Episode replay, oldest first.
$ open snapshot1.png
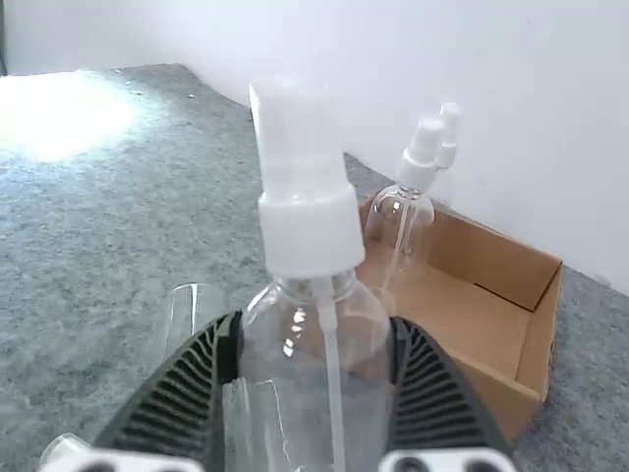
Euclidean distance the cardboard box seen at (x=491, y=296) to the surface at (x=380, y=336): 29 centimeters.
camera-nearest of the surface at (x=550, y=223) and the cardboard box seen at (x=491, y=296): The cardboard box seen at (x=491, y=296).
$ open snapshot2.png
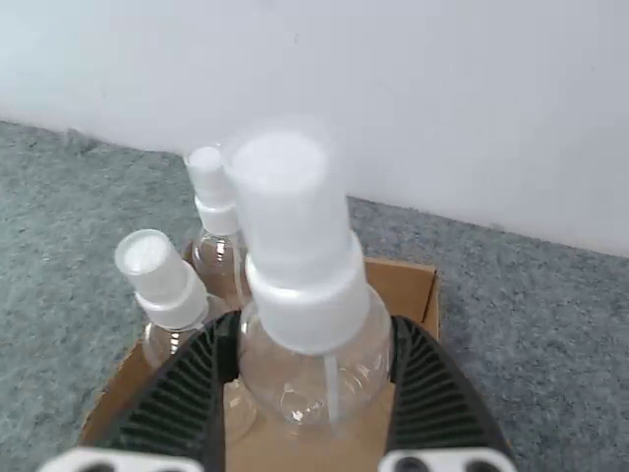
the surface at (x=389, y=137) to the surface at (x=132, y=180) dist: 24 centimeters.
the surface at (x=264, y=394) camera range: 11 centimeters.
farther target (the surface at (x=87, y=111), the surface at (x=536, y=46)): The surface at (x=87, y=111).
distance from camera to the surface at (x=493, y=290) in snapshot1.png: 38 centimeters.
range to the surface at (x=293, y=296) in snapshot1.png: 10 centimeters.
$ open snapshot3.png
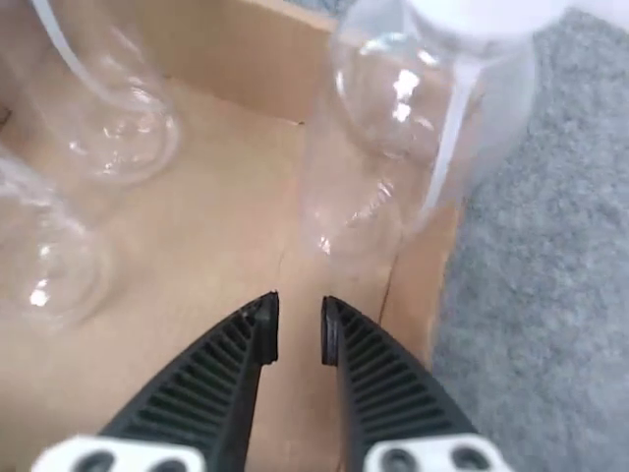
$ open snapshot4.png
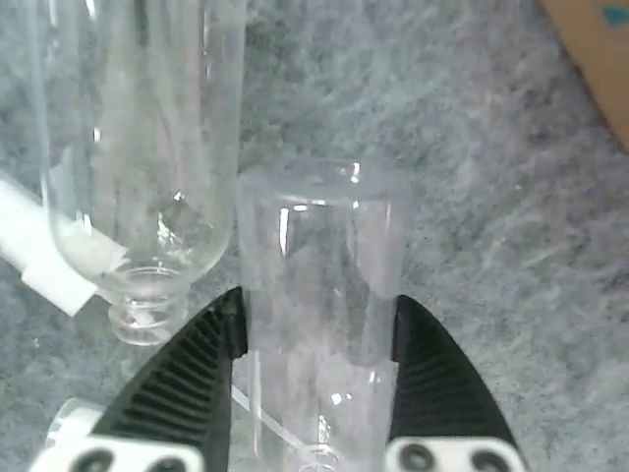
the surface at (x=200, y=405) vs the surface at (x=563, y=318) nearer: The surface at (x=200, y=405).
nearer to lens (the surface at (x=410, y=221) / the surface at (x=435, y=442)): The surface at (x=435, y=442).
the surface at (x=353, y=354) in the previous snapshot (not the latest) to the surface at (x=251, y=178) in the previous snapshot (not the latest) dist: 9 centimeters.
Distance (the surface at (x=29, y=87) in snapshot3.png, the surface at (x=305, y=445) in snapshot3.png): 17 centimeters.
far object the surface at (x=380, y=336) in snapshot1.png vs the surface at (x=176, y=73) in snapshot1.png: The surface at (x=176, y=73) in snapshot1.png.
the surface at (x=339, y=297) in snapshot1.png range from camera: 11 centimeters.
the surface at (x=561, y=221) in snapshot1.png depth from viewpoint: 44 centimeters.
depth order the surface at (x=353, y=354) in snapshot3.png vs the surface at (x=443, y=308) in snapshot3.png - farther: The surface at (x=443, y=308) in snapshot3.png.
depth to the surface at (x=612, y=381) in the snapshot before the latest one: 17 centimeters.
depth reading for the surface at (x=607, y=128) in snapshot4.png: 13 centimeters.
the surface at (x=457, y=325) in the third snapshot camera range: 17 centimeters.
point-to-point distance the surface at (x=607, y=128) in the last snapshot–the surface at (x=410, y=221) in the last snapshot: 6 centimeters.
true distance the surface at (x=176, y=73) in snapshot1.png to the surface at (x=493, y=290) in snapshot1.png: 57 centimeters.
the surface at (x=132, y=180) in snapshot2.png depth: 41 centimeters.
